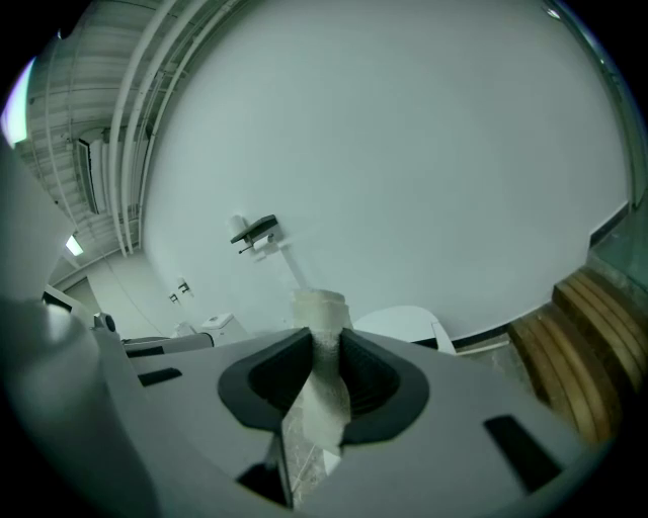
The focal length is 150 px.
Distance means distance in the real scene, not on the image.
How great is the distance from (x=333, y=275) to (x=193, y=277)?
5.257ft

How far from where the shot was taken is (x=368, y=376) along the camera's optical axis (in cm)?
6.9

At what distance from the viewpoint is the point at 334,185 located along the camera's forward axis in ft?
1.866

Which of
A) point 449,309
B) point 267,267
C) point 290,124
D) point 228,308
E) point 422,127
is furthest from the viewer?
point 228,308

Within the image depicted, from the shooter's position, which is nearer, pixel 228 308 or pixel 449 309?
pixel 449 309

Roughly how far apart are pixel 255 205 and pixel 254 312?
2.701 feet

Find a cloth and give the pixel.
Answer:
[318, 380]

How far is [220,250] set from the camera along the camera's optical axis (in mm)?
981

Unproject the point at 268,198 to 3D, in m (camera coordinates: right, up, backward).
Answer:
(-0.274, 0.278, -0.689)

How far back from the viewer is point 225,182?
29.23 inches

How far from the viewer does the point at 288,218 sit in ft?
2.275

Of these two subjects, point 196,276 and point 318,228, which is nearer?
point 318,228

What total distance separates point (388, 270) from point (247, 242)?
73.5 centimetres

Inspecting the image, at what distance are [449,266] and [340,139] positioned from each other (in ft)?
2.158

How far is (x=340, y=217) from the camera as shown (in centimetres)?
61.0

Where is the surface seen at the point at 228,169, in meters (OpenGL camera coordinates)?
(-0.541, 0.484, -0.703)

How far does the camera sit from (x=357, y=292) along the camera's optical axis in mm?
720

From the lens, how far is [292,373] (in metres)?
0.077
